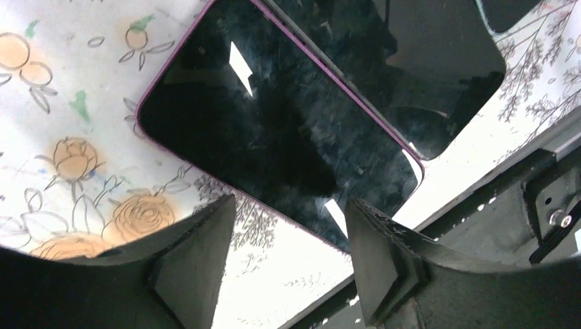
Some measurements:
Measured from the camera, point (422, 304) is 64 mm away.
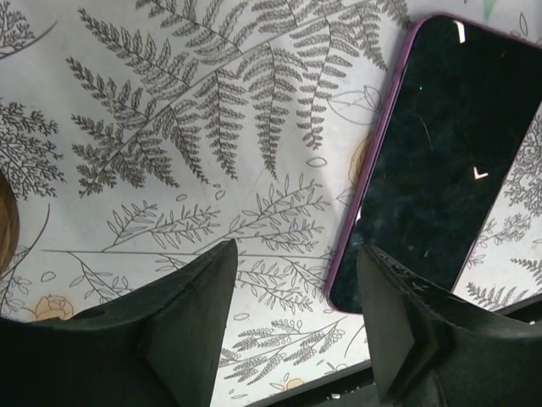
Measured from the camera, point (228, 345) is 198 mm away.
